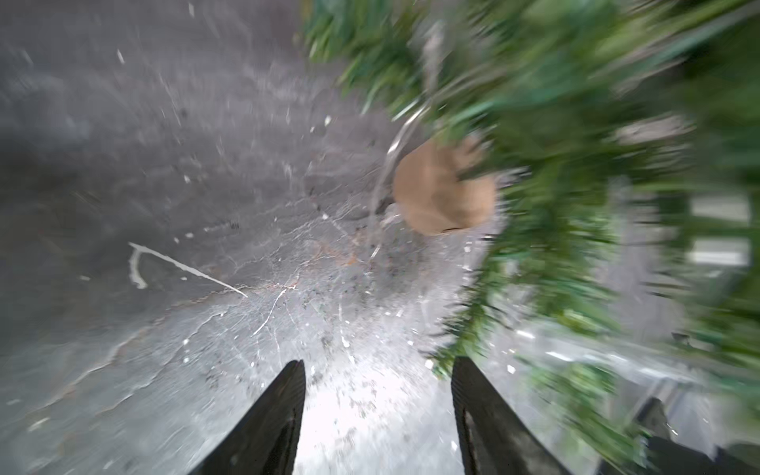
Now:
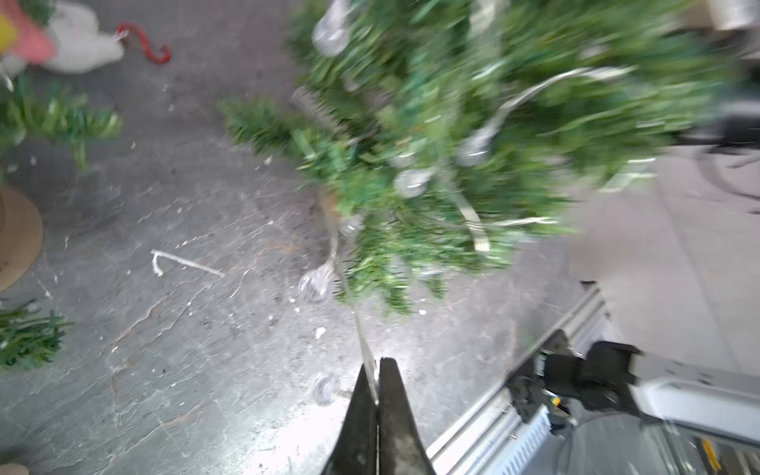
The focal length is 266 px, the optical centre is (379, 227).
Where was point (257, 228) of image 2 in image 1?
[305, 223]
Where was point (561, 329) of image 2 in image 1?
[655, 397]
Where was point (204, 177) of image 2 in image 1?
[233, 132]
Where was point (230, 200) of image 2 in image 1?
[268, 173]
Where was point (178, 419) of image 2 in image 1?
out of view
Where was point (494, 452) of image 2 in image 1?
out of view
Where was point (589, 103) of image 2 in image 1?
moved
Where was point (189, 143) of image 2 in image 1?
[215, 72]
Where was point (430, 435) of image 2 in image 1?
out of view
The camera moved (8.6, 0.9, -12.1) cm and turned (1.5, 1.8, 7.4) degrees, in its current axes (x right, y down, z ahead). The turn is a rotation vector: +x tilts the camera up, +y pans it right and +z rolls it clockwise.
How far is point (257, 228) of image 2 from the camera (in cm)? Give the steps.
Match in image 1: (305, 223)
Lens distortion: small
Without the rotation = (305, 223) rotated by (-1.5, -1.8, -7.4) degrees = (296, 240)
Shift in x = 296 - 257 = 39 px
Pixels from centre = 296 - 379 = -83 px
Depth = (focal length * move right - pixels from centre * move ahead) / shift = (266 * 8.6 - (-83) * (-12.1)) / 39 = (2287.6 - 1004.3) / 39 = 1283.3 / 39 = 32.9 cm
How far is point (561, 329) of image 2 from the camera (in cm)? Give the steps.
Match in image 1: (655, 397)
Lens distortion: small, but non-square pixels can throw off triangulation
Depth: about 55.6 cm
